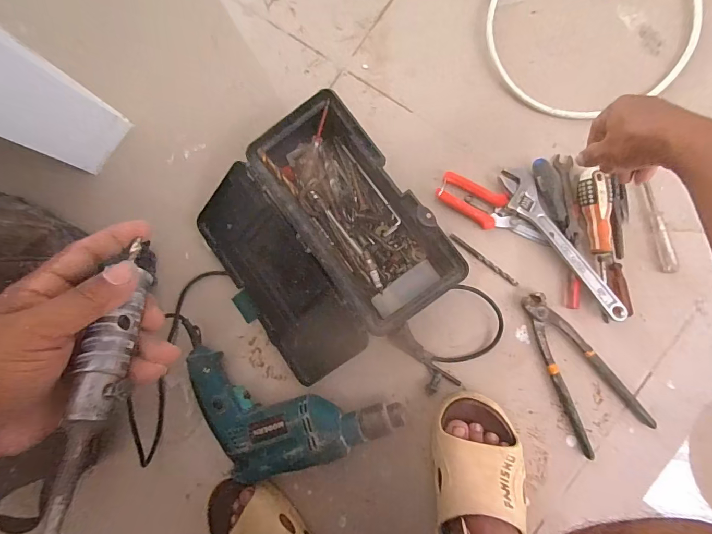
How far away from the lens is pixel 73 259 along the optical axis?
0.24m

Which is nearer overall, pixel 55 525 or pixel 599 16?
pixel 55 525

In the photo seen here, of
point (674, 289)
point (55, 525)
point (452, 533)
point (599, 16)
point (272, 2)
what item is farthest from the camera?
point (272, 2)

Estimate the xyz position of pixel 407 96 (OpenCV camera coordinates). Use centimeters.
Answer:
(7.8, -26.0, 57.0)

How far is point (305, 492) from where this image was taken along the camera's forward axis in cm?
53.4

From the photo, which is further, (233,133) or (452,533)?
(233,133)

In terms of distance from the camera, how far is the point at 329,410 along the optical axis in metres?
0.51

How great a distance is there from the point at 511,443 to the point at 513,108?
461 millimetres

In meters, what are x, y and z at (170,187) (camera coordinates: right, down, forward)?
(-0.303, -0.129, 0.612)

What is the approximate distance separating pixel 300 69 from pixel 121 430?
0.58 m

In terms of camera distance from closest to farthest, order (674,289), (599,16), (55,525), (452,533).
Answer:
1. (55,525)
2. (452,533)
3. (674,289)
4. (599,16)

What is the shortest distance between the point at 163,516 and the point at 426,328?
45.2cm

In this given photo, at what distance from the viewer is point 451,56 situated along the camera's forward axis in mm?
566

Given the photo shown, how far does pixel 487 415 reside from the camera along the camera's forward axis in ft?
1.58

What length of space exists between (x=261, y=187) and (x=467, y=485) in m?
0.45

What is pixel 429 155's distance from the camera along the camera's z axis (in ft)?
1.83

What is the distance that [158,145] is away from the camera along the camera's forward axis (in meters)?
0.62

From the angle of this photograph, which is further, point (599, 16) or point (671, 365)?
point (599, 16)

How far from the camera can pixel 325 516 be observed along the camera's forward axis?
0.53m

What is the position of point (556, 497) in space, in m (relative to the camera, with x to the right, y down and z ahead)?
(0.265, 0.305, 0.497)

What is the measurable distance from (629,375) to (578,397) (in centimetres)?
7.3

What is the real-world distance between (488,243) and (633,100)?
22.3cm

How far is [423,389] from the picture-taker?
0.52 m
